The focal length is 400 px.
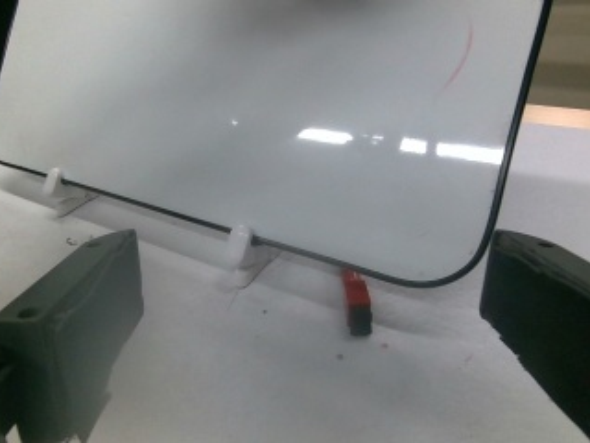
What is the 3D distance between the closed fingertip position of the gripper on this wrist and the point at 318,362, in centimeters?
9.2

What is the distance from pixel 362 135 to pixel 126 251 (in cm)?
14.2

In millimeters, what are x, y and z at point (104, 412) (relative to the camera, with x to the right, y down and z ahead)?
(-83, 83, 169)

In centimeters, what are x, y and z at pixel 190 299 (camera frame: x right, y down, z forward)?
(-5.8, 4.3, 21.9)

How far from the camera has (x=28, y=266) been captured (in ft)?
0.822

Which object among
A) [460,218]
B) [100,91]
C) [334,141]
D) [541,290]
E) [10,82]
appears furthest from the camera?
[10,82]

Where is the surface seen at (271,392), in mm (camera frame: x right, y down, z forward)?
(-10, 74, 173)

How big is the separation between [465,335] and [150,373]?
0.487 ft

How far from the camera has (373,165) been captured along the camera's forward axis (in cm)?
19.4

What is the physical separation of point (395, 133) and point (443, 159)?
0.025 meters

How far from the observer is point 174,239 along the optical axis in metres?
0.264

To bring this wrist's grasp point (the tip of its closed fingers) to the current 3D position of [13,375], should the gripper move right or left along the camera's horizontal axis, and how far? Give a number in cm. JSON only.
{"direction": "left", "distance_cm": 4.6}

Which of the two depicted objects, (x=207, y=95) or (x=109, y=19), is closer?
(x=207, y=95)

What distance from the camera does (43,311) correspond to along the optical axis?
2.33 inches

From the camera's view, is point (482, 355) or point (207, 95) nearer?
point (482, 355)

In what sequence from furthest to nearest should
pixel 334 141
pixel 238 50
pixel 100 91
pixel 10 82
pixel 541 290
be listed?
pixel 10 82
pixel 100 91
pixel 238 50
pixel 334 141
pixel 541 290

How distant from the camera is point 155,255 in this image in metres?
0.252

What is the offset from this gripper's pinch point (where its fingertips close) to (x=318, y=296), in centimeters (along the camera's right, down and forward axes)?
(0.9, 3.4, 10.4)

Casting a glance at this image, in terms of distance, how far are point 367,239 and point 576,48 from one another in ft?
4.226

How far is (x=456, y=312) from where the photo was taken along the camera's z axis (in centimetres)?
20.2

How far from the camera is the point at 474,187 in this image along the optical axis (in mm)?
177

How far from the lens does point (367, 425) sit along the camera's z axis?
160mm

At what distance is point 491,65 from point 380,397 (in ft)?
0.493

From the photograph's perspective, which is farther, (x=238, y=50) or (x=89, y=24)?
(x=89, y=24)

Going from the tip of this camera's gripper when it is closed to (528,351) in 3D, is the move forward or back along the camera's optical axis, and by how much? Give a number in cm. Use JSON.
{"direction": "back", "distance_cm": 2.7}

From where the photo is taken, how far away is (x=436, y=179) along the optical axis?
0.600 ft

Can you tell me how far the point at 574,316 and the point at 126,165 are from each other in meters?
0.250
